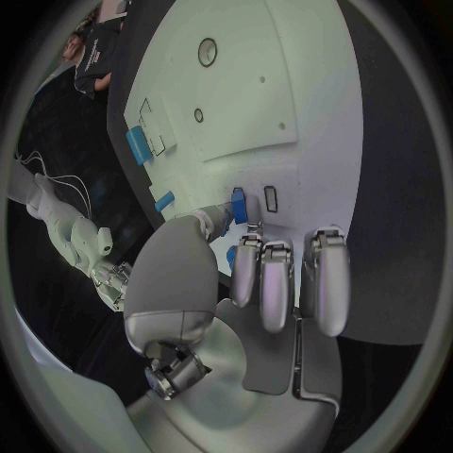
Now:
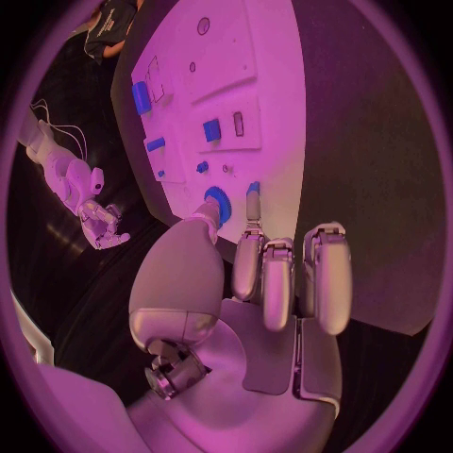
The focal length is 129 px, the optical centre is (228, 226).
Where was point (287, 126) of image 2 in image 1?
[331, 206]
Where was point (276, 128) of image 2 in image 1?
[319, 207]
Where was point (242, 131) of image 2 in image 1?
[275, 207]
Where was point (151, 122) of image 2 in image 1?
[155, 169]
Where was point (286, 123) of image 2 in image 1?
[331, 202]
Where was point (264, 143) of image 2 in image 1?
[303, 222]
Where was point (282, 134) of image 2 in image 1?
[325, 214]
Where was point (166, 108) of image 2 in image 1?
[170, 159]
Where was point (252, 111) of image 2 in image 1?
[290, 187]
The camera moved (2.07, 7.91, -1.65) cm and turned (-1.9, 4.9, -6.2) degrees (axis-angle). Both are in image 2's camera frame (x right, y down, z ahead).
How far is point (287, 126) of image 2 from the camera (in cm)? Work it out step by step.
In image 1: (331, 206)
Lens distortion: too large to triangulate
Estimated depth ≈ 11.5 cm
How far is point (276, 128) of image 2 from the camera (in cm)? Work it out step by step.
In image 1: (319, 207)
Lens distortion: too large to triangulate
Estimated depth ≈ 12.2 cm
